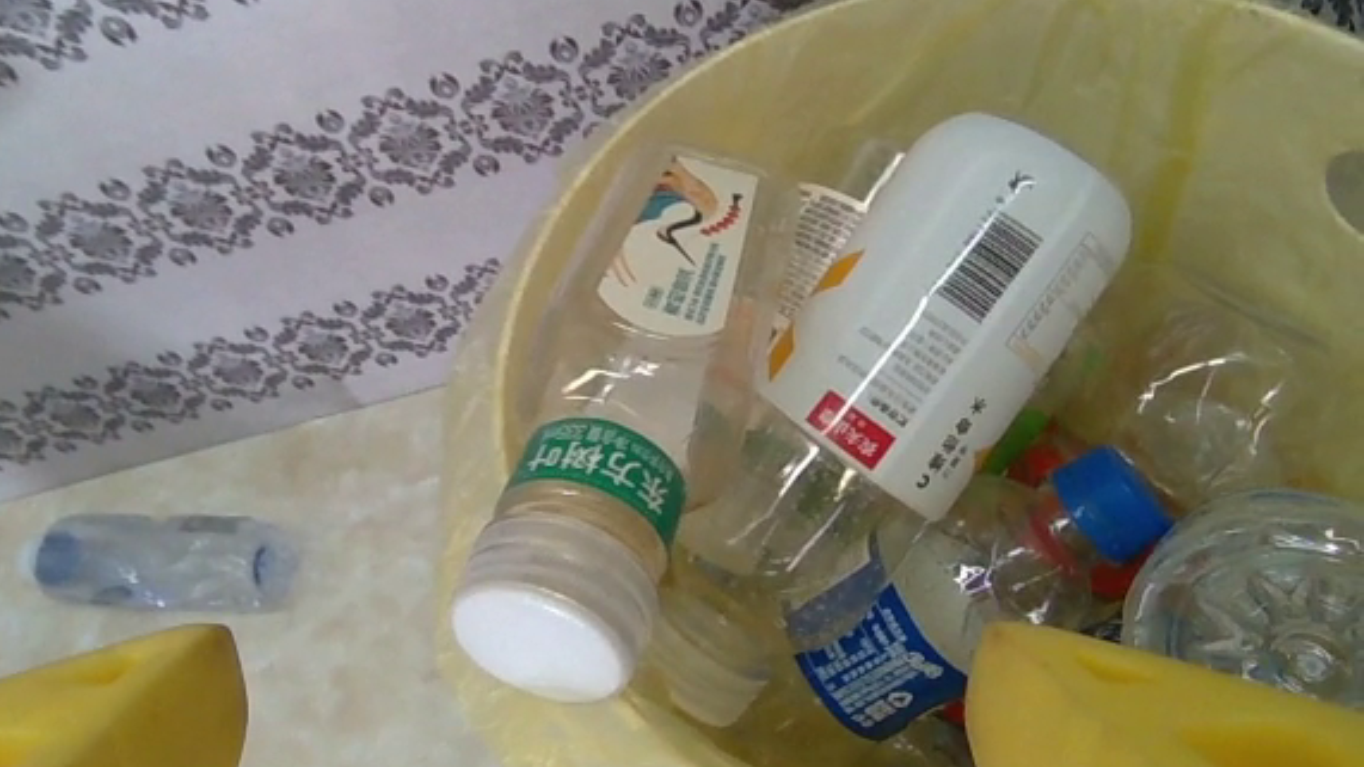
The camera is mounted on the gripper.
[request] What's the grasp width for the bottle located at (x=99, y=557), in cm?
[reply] 5.7
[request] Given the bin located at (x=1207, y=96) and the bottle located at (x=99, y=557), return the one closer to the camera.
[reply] bin
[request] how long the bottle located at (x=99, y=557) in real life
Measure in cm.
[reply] 17.3
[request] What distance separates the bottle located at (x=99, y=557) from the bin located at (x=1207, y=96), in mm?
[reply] 626
